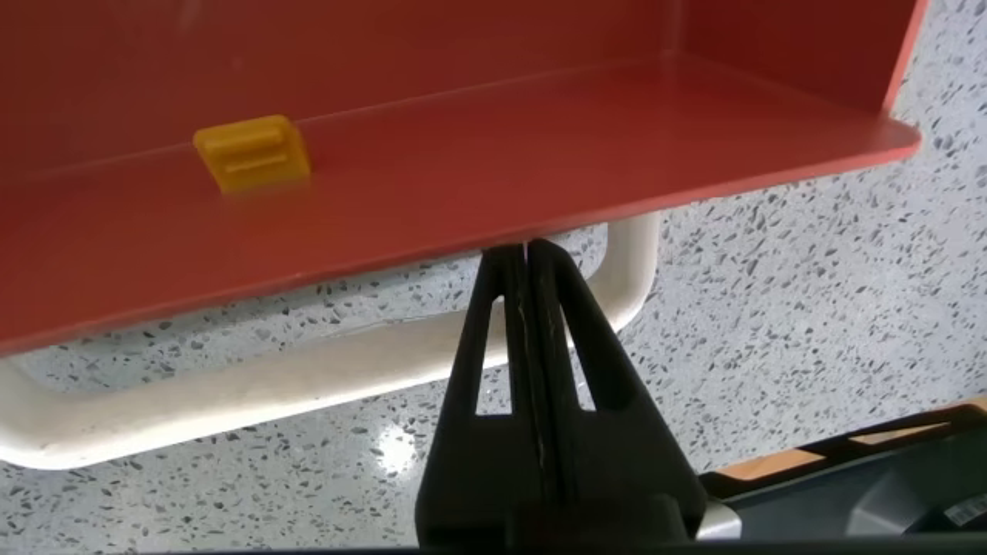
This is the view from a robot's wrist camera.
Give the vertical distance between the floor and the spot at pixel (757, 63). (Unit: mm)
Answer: 31
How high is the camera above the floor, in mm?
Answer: 121
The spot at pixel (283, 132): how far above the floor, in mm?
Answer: 38
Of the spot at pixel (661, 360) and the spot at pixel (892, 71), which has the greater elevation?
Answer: spot at pixel (892, 71)
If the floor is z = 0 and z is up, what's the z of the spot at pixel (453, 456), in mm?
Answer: 73
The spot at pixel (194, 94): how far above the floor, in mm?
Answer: 0
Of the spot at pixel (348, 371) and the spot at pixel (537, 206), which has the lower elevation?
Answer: spot at pixel (348, 371)
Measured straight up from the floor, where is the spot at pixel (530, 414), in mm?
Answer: 69
